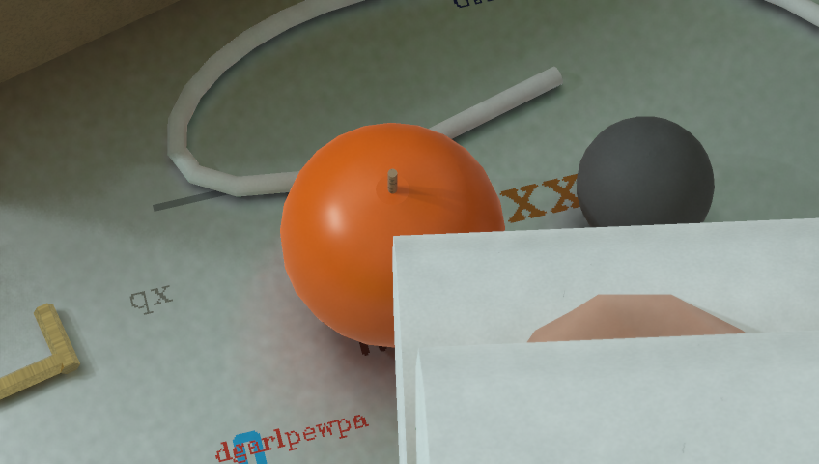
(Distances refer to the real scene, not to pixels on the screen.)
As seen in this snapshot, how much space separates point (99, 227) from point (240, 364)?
0.061 m

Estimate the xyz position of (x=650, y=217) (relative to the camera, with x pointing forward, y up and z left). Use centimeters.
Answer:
(61.7, 0.4, -6.8)

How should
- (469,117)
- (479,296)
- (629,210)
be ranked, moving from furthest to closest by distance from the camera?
(469,117) > (629,210) > (479,296)

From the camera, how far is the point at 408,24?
0.680 meters

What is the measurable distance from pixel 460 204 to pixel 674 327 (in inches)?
8.36

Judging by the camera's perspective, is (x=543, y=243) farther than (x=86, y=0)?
No

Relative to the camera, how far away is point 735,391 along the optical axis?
0.288 m

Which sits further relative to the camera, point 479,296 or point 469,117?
point 469,117

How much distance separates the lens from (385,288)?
0.590 metres

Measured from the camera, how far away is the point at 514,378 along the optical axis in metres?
0.292

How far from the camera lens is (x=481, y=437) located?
28.2cm

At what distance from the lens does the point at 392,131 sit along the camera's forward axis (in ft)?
1.984

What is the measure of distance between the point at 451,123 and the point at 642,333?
0.286 m

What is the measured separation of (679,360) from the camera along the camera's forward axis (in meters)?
0.297

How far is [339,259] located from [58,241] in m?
0.103

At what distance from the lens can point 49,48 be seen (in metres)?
0.668

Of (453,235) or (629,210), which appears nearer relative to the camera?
(453,235)

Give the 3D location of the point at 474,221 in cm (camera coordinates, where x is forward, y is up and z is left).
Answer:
(59.6, 0.3, -1.8)

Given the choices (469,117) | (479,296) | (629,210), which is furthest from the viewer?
(469,117)

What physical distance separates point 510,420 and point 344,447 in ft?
1.119

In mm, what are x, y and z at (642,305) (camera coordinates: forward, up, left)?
(414, -14, -44)

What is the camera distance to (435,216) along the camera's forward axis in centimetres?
59.0

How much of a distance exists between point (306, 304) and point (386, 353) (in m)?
0.035
